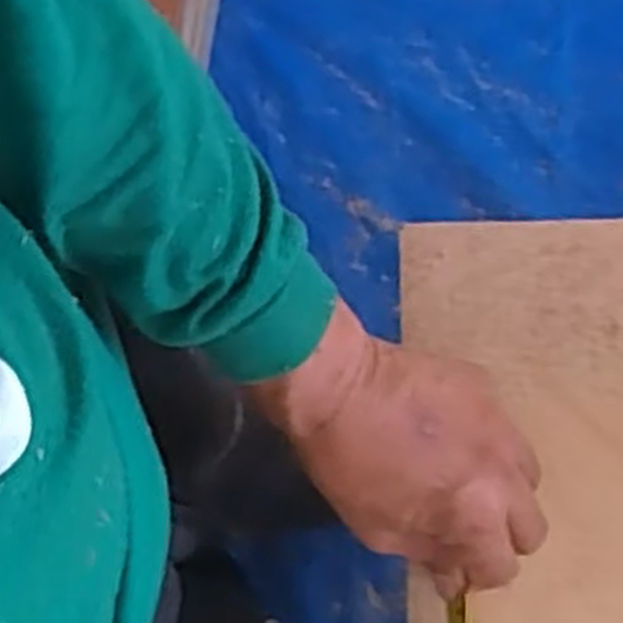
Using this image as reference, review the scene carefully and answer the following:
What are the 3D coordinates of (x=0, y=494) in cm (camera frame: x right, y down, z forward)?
(-7.3, 4.3, 25.9)

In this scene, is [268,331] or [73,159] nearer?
[73,159]

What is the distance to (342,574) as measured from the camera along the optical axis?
1.23 metres

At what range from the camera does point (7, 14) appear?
0.32m

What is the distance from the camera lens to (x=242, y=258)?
417 millimetres

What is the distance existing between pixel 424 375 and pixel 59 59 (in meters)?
0.23

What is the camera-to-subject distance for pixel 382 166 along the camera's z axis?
4.537ft

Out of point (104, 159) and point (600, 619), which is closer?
point (104, 159)

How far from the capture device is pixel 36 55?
0.32 m

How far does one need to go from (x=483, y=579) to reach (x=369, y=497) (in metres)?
0.07

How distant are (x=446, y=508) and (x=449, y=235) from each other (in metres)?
0.20

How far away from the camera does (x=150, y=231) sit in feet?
1.28

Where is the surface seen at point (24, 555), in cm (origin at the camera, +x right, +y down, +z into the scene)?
(-7.0, 5.9, 26.8)

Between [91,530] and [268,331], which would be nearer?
[91,530]

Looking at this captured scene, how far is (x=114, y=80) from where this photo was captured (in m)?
0.36

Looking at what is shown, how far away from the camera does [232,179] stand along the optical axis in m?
0.41

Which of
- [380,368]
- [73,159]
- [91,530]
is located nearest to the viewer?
[91,530]

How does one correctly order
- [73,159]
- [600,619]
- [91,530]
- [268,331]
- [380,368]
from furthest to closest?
[600,619] → [380,368] → [268,331] → [73,159] → [91,530]

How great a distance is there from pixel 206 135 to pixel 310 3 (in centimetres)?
111.4

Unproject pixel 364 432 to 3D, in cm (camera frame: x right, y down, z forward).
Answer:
(2.3, 5.3, 47.3)

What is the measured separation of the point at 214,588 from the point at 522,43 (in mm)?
783

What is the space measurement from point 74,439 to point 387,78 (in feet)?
3.75

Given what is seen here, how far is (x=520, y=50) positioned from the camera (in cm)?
137.6
